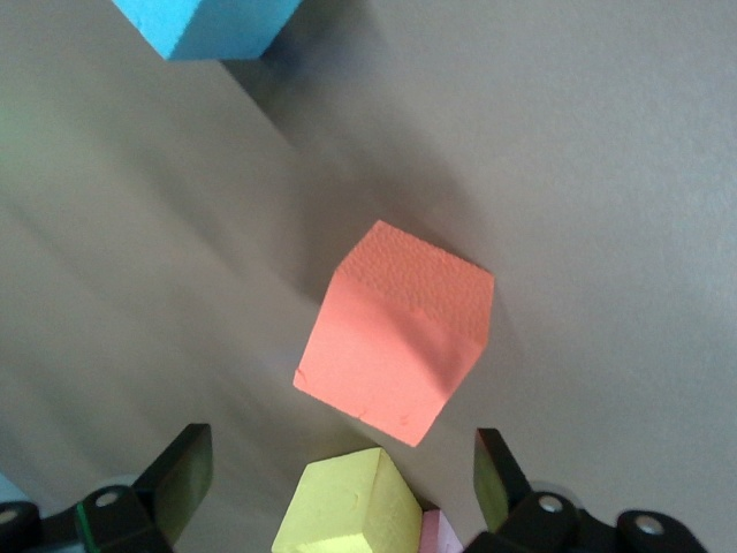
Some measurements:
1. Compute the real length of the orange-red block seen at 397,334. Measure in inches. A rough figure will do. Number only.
3
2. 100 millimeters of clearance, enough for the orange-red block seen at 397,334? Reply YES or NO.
YES
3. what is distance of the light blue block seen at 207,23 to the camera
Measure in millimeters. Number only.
142
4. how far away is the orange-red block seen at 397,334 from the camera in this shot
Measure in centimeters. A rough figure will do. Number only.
16
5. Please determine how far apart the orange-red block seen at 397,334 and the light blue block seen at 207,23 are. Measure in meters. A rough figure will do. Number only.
0.12
